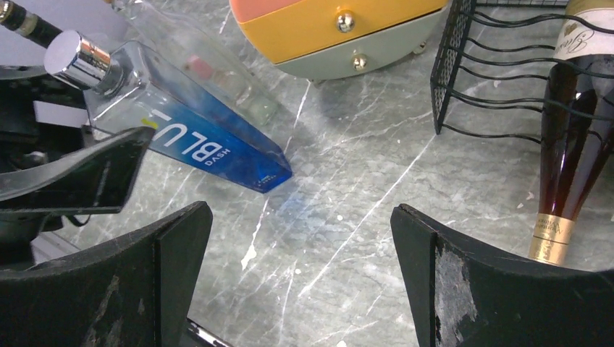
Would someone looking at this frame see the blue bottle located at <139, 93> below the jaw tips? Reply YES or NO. NO.
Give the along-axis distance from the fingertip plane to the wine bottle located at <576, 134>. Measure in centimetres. Around 14.4 cm to go.
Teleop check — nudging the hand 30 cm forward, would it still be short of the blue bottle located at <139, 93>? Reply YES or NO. NO
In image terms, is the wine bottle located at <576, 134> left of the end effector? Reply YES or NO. NO
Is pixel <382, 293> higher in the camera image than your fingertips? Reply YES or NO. NO.
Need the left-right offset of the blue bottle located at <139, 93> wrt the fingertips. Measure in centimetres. That's 12.4 cm left.
